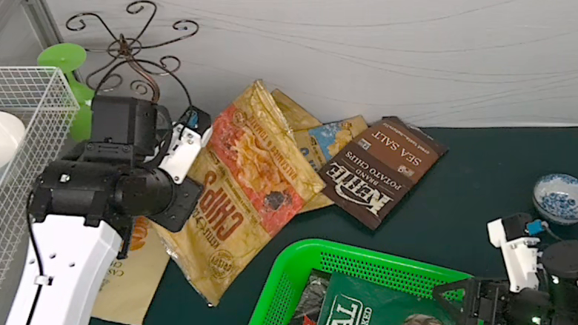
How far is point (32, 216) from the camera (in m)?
0.472
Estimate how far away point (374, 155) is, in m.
1.173
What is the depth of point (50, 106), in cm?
74.4
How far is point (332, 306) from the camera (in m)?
0.914
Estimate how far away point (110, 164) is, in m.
0.544
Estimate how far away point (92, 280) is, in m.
0.471
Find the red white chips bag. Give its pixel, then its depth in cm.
(127, 281), 98.4 cm
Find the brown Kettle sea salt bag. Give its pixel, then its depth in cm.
(374, 172), 113.9 cm
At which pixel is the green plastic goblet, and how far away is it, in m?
(65, 58), 0.882 m
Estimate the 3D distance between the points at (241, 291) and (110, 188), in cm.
40.6
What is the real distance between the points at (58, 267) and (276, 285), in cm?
48.0
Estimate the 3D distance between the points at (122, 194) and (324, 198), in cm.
63.2
